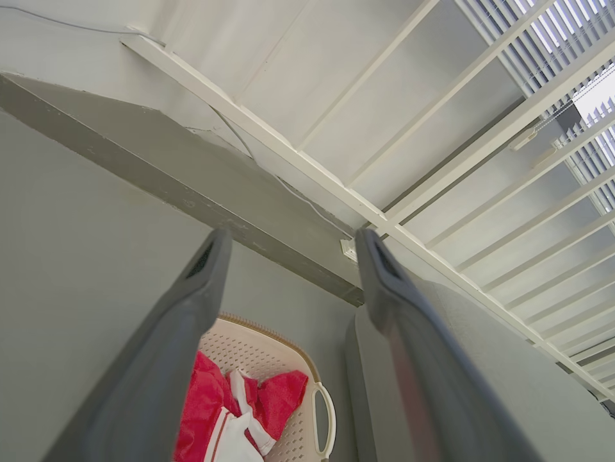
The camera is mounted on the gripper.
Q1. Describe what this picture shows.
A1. Between two blurry grey gripper fingers, a beige basket holding red and white fabric sits near grey surfaces, with white bars and slatted openings along the upper right.

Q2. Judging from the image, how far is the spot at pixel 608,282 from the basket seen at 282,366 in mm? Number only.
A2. 1414

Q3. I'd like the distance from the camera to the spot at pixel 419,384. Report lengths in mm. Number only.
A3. 63

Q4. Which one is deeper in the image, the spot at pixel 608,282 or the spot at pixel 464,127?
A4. spot at pixel 608,282

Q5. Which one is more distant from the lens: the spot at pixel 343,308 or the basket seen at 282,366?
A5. spot at pixel 343,308

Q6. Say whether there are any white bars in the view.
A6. Yes, there are white bars in the view.

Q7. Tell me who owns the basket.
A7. The photo can't show who owns the basket.

